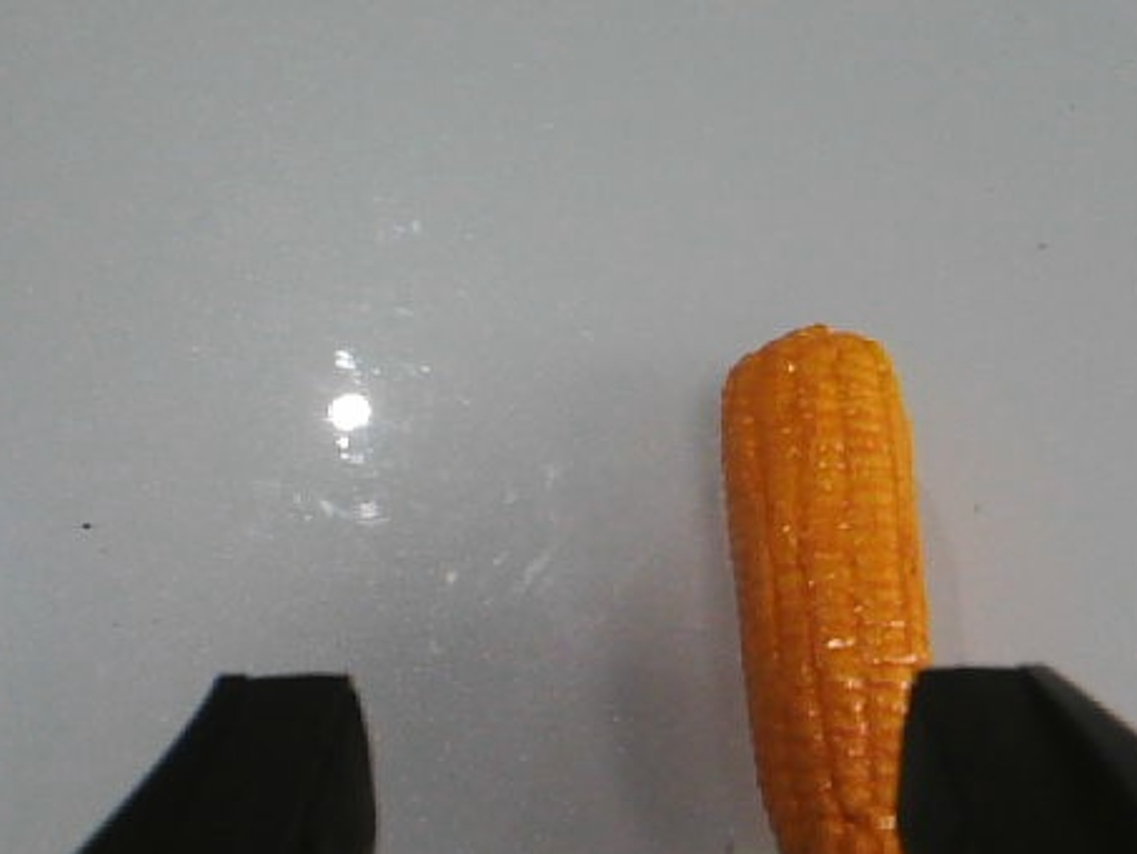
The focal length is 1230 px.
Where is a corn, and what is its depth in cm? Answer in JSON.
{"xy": [827, 554], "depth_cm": 26.5}
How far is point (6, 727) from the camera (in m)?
0.301
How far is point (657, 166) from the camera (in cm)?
37.1
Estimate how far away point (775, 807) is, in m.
0.256
